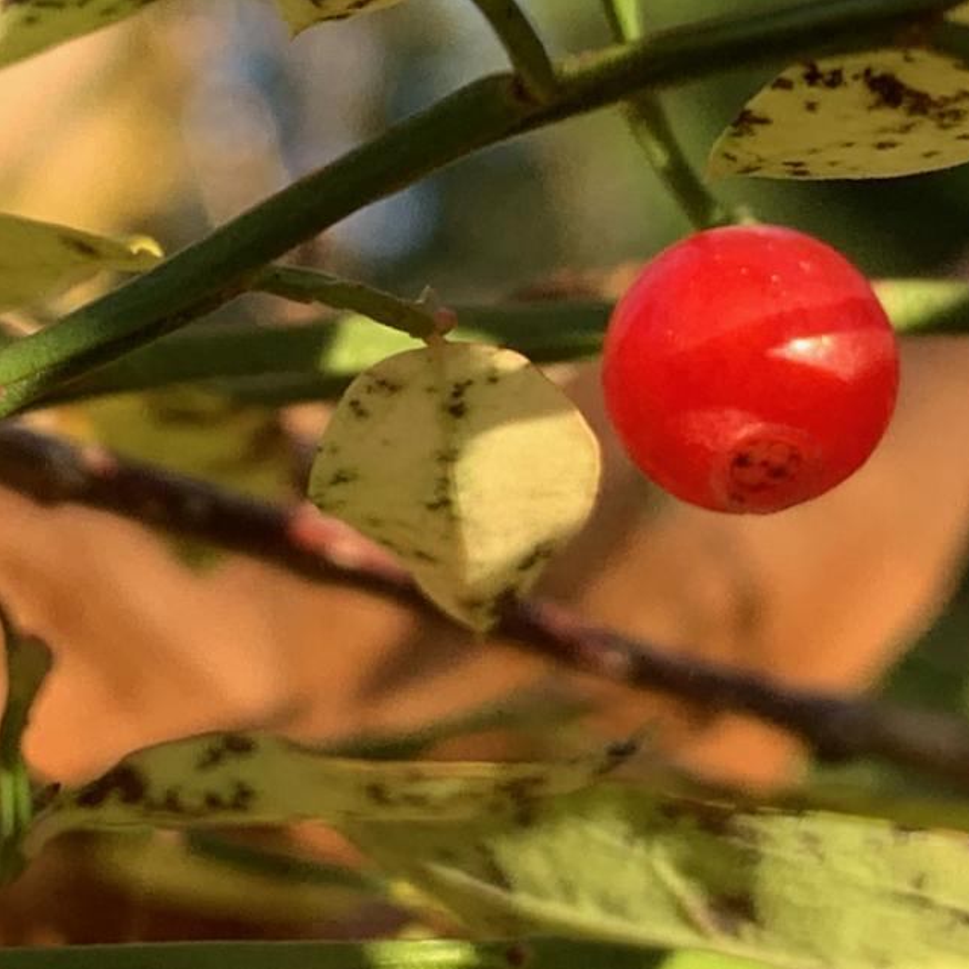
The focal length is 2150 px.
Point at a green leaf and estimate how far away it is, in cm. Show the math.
Pixel: (299, 786)
Edges: (41, 815), (628, 751)
Size in pixels = √((628 - 41)² + (815 - 751)²) = 590 px
Actual size ≈ 1.9 cm
Depth = focal length × actual size / size in pixels = 2150 × 1.9 / 590 = 6.9 cm
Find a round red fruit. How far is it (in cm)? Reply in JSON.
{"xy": [749, 369], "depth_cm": 6.2}
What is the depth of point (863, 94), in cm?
6.1
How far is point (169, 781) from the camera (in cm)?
6.7
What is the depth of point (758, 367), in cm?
6.2
